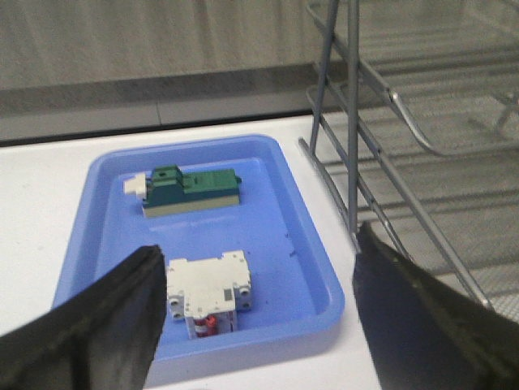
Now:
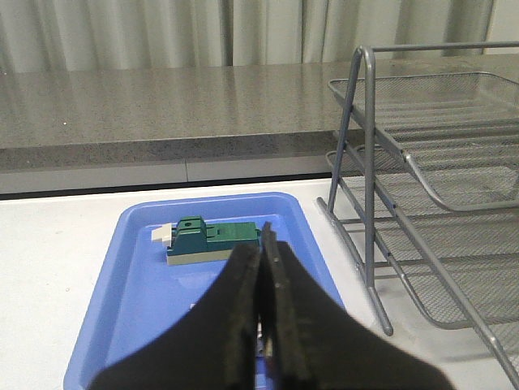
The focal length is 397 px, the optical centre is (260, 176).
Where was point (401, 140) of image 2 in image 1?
[387, 74]
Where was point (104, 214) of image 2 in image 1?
[72, 164]
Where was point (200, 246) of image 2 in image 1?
[177, 197]
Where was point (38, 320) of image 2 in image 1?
[12, 282]
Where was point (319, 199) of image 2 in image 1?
[300, 140]
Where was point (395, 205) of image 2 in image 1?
[380, 150]
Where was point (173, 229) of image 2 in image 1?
[148, 180]
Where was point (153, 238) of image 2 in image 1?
[126, 190]
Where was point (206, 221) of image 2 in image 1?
[182, 169]
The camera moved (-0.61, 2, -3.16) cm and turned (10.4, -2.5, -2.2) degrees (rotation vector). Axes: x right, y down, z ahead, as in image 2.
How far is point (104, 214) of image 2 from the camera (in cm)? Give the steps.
Match in image 1: (72, 164)
Lens distortion: small
Without the rotation = (72, 164) rotated by (-10.4, 2.5, 2.2) degrees = (90, 229)
Disparity in y = 229 - 214 = 15 px
Pixels from centre = 229 - 176 = 53 px
Depth = (focal length * move down - pixels from centre * move ahead) / disparity = (397 * 2 - 53 * (-3.16)) / 15 = (794 - (-167.48)) / 15 = 961.48 / 15 = 64.1 cm
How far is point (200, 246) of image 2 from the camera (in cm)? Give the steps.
Match in image 1: (177, 197)
Lens distortion: small
Without the rotation = (177, 197) rotated by (-10.4, 2.5, 2.2) degrees = (191, 267)
Disparity in y = 267 - 246 = 21 px
Pixels from centre = 267 - 176 = 91 px
Depth = (focal length * move down - pixels from centre * move ahead) / disparity = (397 * 2 - 91 * (-3.16)) / 21 = (794 - (-287.56)) / 21 = 1081.56 / 21 = 51.5 cm
